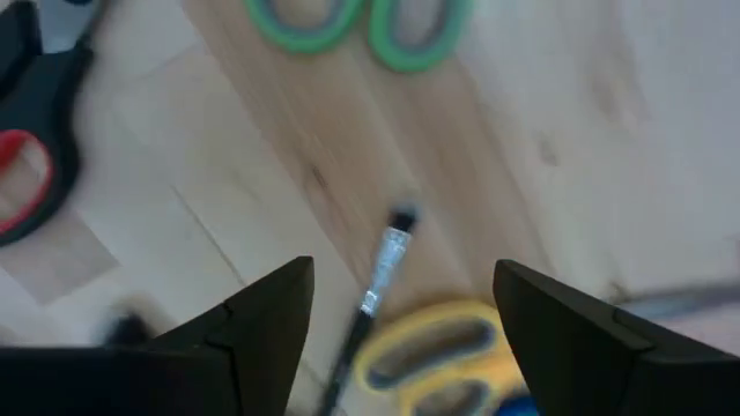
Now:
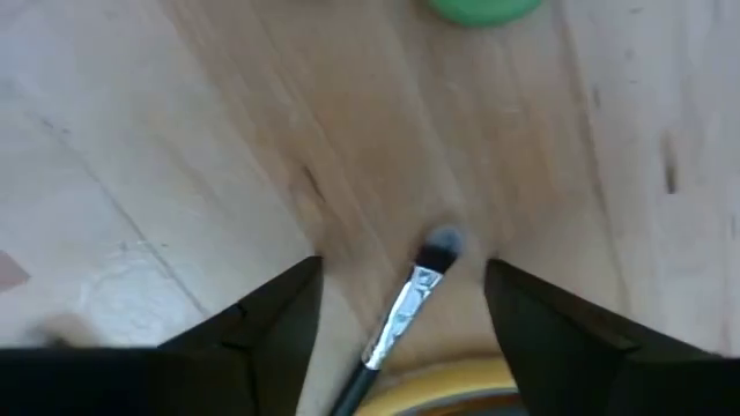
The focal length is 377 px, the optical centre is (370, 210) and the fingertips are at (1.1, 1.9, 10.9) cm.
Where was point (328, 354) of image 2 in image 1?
[333, 309]
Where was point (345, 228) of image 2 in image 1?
[342, 210]
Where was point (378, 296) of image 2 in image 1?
[368, 257]
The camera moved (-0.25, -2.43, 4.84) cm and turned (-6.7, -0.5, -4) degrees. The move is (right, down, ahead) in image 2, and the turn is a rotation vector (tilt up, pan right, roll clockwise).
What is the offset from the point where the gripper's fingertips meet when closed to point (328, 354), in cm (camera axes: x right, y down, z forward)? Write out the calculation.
Same point in image 1: (333, 309)
Lens distortion: small
Corrected for the turn = (333, 309) rotated by (6.7, 0.5, 4) degrees = (332, 260)
Parallax in y = 260 − 354 = -94 px
Pixels from centre = 260 − 210 = 50 px
Depth = (focal length × move down − pixels from centre × move ahead) / parallax = (377 × (-2.43) − 50 × 4.84) / (-94) = (-916.11 − 242) / (-94) = -1158.11 / (-94) = 12.3 cm
Right of the camera = (x − centre x) × depth / focal length = (328 − 370) × 12.3 / 377 = -1.4 cm
Down from the camera = (y − centre y) × depth / focal length = (354 − 210) × 12.3 / 377 = 4.7 cm
Offset = (right, down, depth) − fingertips = (-1.4, 4.7, 12.3) − (1.1, 1.9, 10.9) = (-2.5, 2.8, 1.4) cm
Would the fingertips close on that exact spot? no
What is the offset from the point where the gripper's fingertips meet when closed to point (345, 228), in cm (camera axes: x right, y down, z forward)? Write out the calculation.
Same point in image 1: (342, 210)
Lens distortion: small
Corrected for the turn = (342, 210) rotated by (6.7, 0.5, 4) degrees = (347, 164)
Parallax in y = 164 − 228 = -64 px
Pixels from centre = 164 − 210 = -46 px
Depth = (focal length × move down − pixels from centre × move ahead) / parallax = (377 × (-2.43) − (-46) × 4.84) / (-64) = (-916.11 − (-222.64)) / (-64) = -693.47 / (-64) = 10.8 cm
Right of the camera = (x − centre x) × depth / focal length = (345 − 370) × 10.8 / 377 = -0.7 cm
Down from the camera = (y − centre y) × depth / focal length = (228 − 210) × 10.8 / 377 = 0.5 cm
Offset = (right, down, depth) − fingertips = (-0.7, 0.5, 10.8) − (1.1, 1.9, 10.9) = (-1.8, -1.4, -0.1) cm
Would the fingertips close on that exact spot? maybe
